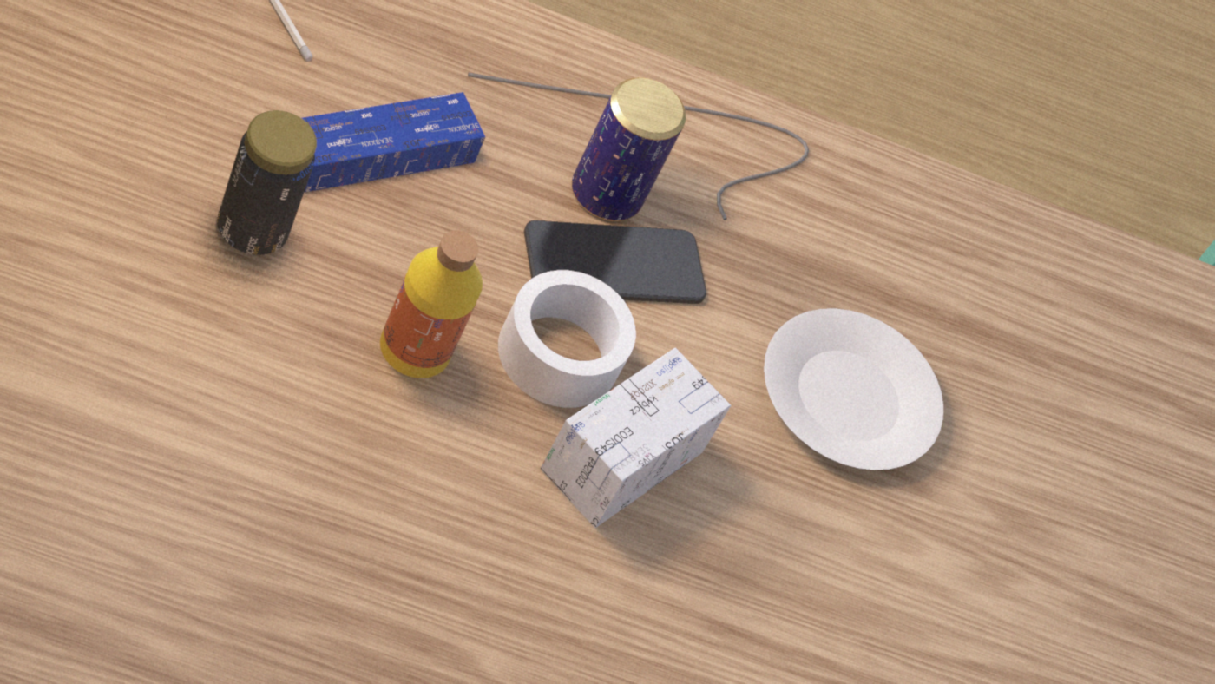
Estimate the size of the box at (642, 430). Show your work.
Real size ≈ 14.7 cm
Endpoints: (559, 489), (709, 383)
Size in the image = √((709 - 559)² + (489 - 383)²) = 184 px
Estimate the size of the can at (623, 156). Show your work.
Real size ≈ 13.2 cm
Endpoints: (594, 215), (660, 83)
Size in the image = √((660 - 594)² + (215 - 83)²) = 148 px
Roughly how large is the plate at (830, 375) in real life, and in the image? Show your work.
Real size ≈ 16.1 cm
Endpoints: (772, 340), (935, 438)
Size in the image = √((935 - 772)² + (438 - 340)²) = 190 px
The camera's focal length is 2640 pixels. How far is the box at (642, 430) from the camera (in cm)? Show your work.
Depth = focal length · real size / size in the image = 2640 · 14.7 / 184 = 210.9 cm
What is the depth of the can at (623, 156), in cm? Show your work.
Depth = focal length · real size / size in the image = 2640 · 13.2 / 148 = 235.5 cm
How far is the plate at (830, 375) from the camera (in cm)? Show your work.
Depth = focal length · real size / size in the image = 2640 · 16.1 / 190 = 223.7 cm
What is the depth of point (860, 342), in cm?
227.8
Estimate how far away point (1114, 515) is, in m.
2.267
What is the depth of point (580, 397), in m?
2.146
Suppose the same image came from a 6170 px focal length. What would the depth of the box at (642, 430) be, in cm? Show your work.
Depth = focal length · real size / size in the image = 6170 · 14.7 / 184 = 492.9 cm
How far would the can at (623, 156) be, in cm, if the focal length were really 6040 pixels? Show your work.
Depth = focal length · real size / size in the image = 6040 · 13.2 / 148 = 538.7 cm
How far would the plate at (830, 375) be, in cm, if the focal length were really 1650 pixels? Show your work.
Depth = focal length · real size / size in the image = 1650 · 16.1 / 190 = 139.8 cm
